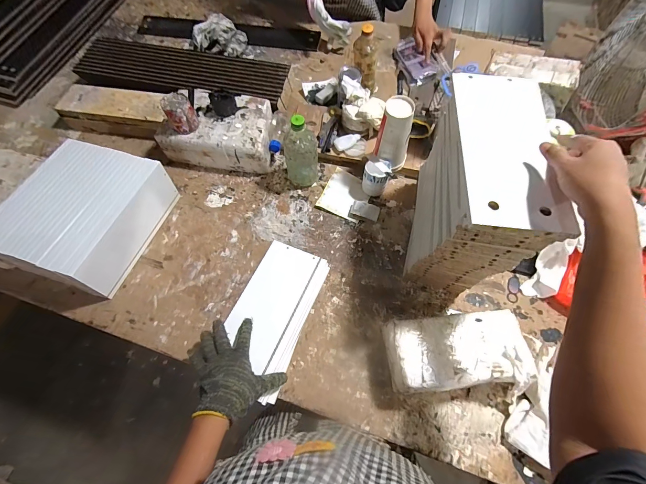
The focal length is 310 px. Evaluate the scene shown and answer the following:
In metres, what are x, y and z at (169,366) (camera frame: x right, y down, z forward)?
(-0.605, 0.491, 1.210)

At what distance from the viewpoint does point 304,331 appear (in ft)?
2.052

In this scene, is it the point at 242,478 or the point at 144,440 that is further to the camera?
the point at 144,440

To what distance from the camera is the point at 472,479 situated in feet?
3.583

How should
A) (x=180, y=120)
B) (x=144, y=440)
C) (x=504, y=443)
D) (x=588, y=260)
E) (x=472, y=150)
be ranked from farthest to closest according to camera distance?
(x=144, y=440) → (x=180, y=120) → (x=504, y=443) → (x=472, y=150) → (x=588, y=260)

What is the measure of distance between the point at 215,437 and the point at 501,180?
1.706ft

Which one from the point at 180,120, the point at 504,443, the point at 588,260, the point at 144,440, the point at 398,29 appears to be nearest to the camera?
the point at 588,260

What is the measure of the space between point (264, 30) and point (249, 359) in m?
0.952

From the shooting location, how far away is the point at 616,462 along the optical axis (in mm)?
260

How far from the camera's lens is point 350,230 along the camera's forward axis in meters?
0.743

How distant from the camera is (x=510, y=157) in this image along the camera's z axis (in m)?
0.423

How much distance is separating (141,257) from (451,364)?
65.0cm

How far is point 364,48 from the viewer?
2.573 ft

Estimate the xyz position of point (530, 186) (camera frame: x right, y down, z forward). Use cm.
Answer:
(27.0, -7.2, 39.8)

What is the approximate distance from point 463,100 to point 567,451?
0.455 m

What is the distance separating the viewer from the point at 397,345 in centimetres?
52.4

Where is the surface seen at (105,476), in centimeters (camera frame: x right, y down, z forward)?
(-74.9, 80.7, 105.4)

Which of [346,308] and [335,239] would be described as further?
[335,239]

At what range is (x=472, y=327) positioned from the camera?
53.8 centimetres

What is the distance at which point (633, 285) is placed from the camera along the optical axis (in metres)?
0.295

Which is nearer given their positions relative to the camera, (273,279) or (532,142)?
(532,142)

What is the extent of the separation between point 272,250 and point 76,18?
0.923 m

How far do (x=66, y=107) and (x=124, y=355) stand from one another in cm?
89.3
